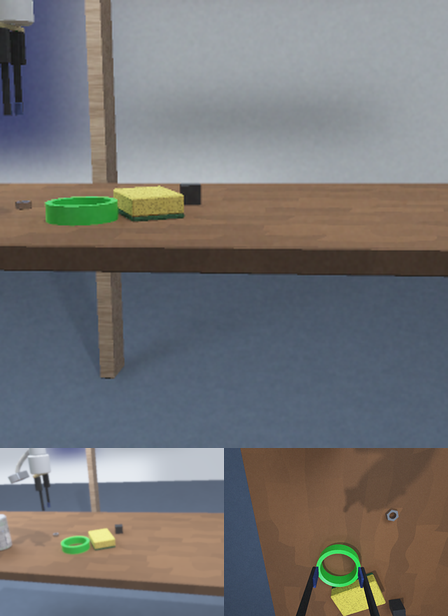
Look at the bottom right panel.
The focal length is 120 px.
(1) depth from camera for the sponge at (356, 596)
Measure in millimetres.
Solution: about 257 mm
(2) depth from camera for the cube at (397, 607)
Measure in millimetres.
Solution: about 273 mm
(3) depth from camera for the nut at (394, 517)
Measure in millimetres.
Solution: about 218 mm
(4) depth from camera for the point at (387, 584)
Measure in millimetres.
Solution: about 279 mm
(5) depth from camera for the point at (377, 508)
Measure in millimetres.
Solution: about 219 mm
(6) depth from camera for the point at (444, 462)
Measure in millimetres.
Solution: about 188 mm
